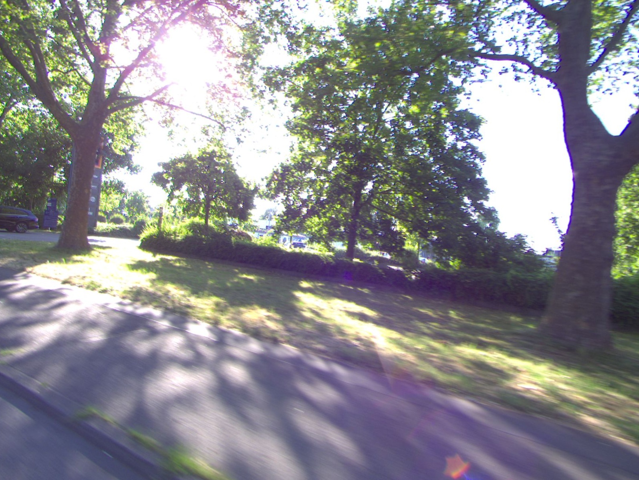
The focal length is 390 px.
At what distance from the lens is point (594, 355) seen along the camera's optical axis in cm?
672

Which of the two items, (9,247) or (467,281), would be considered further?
(9,247)

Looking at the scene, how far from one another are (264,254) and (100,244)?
12.0 metres

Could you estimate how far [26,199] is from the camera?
3629 cm

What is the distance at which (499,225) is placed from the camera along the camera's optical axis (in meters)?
16.1

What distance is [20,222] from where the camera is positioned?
75.6 feet

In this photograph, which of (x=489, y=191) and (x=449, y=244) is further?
(x=489, y=191)

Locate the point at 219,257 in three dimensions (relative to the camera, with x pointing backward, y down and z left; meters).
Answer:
(-20.32, 0.86, 5.22)

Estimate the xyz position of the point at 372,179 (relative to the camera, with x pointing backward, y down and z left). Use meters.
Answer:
(-14.24, -2.07, -1.87)

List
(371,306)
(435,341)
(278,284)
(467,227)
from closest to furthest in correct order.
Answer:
(435,341)
(371,306)
(278,284)
(467,227)

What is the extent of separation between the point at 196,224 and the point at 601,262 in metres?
23.6

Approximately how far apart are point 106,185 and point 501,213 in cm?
3081

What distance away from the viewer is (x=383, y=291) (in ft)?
51.0

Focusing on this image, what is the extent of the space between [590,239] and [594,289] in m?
0.83

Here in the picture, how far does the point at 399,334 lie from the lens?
7.54 meters

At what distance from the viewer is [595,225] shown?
23.1ft

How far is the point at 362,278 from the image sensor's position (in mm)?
16276

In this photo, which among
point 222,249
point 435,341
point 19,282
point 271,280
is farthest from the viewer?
point 222,249

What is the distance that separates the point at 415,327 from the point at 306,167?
490 inches

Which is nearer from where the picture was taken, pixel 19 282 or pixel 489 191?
pixel 19 282

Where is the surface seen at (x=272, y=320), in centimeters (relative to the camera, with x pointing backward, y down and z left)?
(-713, 141, 85)

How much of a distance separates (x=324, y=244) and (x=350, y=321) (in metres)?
12.1

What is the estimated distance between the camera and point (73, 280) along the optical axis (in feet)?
29.8
